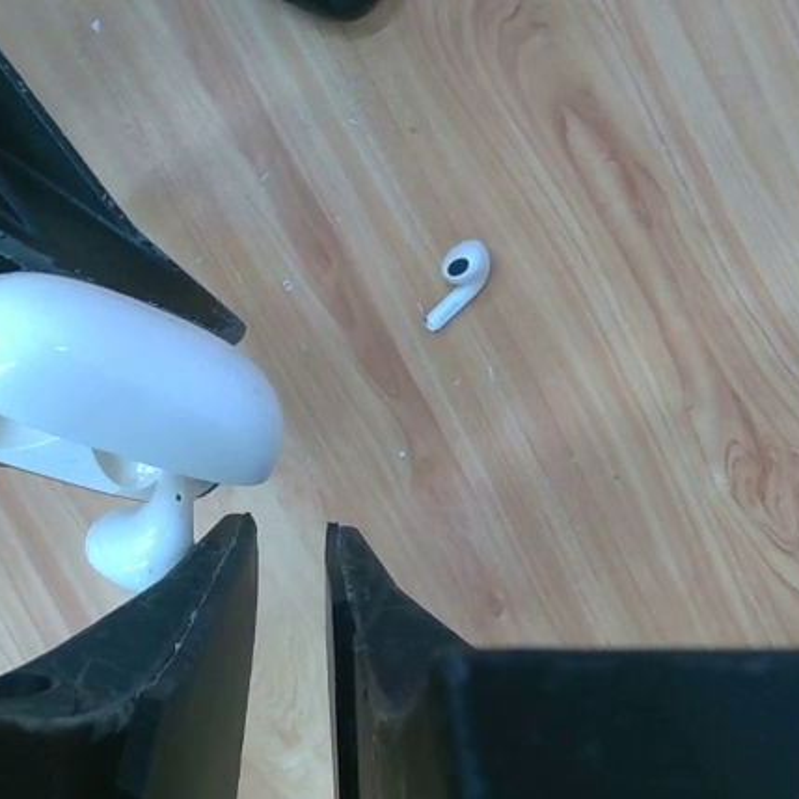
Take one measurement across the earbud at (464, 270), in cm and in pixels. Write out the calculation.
Physical size ≈ 2.6 cm
Edge pixels: (450, 319), (474, 241)
Size in the image = √((474 - 450)² + (319 - 241)²) = 82 px
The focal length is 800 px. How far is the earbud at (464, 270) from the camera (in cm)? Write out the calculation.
Distance from the camera = focal length · physical size / size in the image = 800 · 2.6 / 82 = 25.4 cm
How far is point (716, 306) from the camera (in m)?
0.266
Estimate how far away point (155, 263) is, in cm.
14.6
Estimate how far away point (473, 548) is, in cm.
28.2
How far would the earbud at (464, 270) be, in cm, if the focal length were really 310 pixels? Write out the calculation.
Distance from the camera = focal length · physical size / size in the image = 310 · 2.6 / 82 = 9.8 cm
